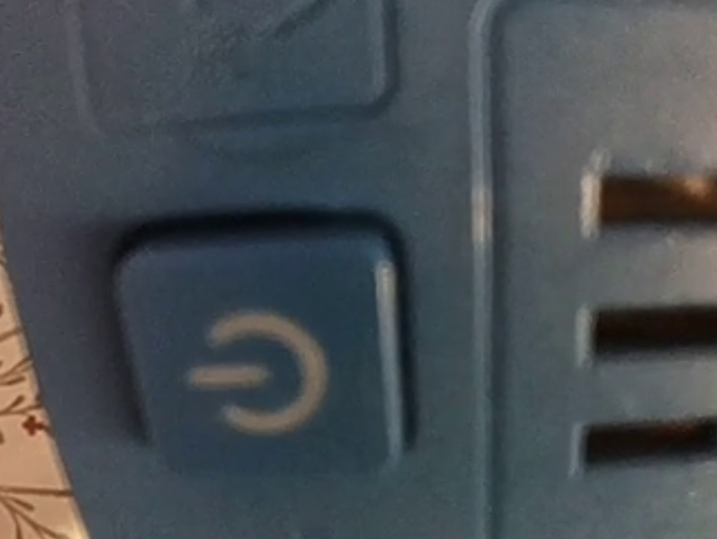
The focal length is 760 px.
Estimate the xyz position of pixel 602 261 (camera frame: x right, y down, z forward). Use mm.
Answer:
(11, 0, 33)

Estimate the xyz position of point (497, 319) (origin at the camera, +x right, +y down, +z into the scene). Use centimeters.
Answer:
(0.6, 0.2, 3.4)

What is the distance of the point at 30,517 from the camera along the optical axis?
136mm

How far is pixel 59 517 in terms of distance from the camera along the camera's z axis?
5.52 inches

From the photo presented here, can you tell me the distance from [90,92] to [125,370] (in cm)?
1.3

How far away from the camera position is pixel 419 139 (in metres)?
0.03

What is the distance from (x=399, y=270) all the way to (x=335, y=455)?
0.01 metres

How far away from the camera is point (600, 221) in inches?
1.26

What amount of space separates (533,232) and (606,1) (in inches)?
0.42

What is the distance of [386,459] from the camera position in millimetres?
36

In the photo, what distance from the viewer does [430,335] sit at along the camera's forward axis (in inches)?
1.35

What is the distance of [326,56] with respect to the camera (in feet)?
0.10

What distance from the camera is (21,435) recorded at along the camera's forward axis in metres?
0.14

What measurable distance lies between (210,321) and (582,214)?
0.02 meters

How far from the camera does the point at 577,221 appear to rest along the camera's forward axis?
0.03 metres

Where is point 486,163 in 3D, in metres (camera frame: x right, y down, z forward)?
(0.005, -0.005, 0.032)
